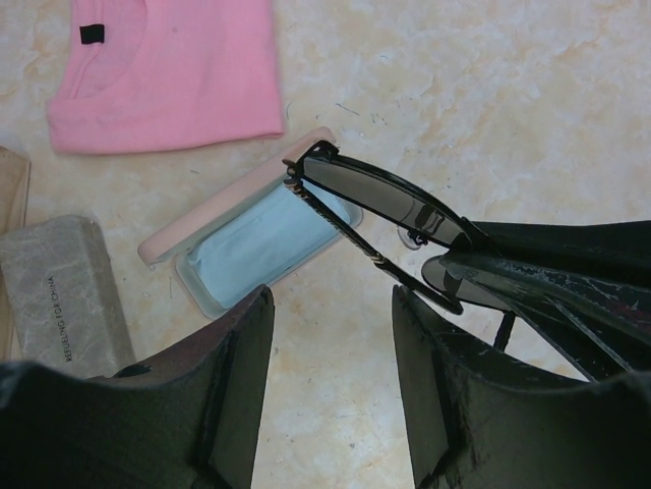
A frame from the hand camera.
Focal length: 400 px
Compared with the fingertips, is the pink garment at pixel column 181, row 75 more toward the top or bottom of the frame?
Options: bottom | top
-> top
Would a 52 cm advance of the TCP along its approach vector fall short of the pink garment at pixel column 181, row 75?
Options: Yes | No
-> No
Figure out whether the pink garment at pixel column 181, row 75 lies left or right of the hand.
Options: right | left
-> left
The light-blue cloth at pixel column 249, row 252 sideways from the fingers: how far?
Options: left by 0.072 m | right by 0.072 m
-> left by 0.072 m
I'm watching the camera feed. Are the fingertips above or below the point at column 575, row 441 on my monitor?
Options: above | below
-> above
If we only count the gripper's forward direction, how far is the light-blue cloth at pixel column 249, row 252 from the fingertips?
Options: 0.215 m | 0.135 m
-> 0.135 m
